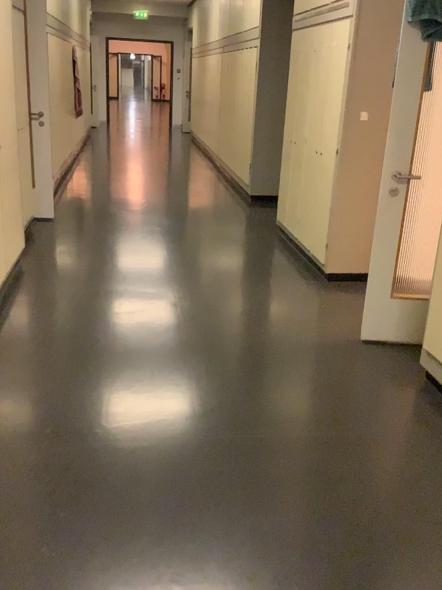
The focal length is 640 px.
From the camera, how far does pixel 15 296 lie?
4068 millimetres

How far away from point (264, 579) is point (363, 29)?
143 inches

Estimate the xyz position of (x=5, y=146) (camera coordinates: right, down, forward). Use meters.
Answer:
(-1.38, -0.95, 4.11)

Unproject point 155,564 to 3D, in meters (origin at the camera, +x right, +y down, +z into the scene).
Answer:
(-0.20, 0.83, 1.97)

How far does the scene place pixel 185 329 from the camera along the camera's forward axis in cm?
374

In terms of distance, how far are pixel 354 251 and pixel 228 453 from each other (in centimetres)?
249

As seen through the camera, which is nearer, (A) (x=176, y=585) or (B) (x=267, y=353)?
(A) (x=176, y=585)

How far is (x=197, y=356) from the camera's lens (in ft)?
11.2

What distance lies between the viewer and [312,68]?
4902 millimetres

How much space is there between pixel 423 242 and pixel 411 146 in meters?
1.27

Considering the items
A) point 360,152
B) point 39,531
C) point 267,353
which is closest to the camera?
point 39,531

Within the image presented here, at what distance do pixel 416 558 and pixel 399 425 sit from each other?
84cm

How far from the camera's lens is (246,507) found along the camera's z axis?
7.40 feet

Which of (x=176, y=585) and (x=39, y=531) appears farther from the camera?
(x=39, y=531)

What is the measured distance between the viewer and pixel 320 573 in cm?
197

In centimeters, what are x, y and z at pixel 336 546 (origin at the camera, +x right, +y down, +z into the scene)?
(38, 82, 209)

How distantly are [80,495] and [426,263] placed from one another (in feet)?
10.2

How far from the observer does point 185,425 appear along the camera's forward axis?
2749mm

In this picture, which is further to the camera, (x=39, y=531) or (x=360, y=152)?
(x=360, y=152)

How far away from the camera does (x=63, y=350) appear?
3.38m

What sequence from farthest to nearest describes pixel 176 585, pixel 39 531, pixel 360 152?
pixel 360 152, pixel 39 531, pixel 176 585

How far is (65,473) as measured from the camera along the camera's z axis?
2.39 metres

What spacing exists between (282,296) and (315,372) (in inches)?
44.0
